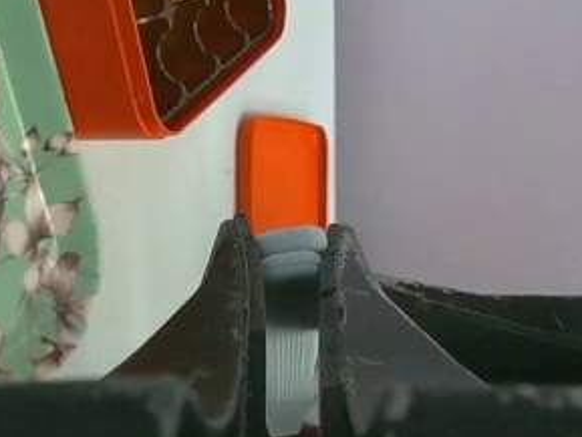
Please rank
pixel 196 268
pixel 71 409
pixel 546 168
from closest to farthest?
pixel 71 409, pixel 196 268, pixel 546 168

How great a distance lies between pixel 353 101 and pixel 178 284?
1.418ft

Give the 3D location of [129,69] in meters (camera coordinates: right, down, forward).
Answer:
(-0.066, -0.061, 0.319)

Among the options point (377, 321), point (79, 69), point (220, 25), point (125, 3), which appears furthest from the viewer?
point (220, 25)

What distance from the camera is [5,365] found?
1.076 ft

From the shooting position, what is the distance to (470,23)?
2.650ft

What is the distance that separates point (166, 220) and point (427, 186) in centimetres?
43.7

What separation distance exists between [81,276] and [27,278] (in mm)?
27

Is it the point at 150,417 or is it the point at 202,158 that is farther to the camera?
the point at 202,158

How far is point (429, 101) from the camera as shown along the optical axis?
0.83 m

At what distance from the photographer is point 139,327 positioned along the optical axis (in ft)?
1.45

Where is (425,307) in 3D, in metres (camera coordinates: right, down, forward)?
(0.038, 0.024, 0.222)

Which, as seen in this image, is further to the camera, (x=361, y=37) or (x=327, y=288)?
(x=361, y=37)

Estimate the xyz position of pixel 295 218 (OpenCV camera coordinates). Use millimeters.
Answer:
(3, -1, 662)

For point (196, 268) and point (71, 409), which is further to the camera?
point (196, 268)

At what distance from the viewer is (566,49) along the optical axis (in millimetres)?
780

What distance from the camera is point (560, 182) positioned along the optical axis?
31.36 inches

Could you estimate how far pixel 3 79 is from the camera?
318 millimetres

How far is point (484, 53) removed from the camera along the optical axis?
80.7 cm

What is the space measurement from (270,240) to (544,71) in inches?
28.54

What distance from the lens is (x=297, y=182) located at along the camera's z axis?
0.66 meters

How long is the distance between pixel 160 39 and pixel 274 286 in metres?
0.28

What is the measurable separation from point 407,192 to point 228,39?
17.86 inches
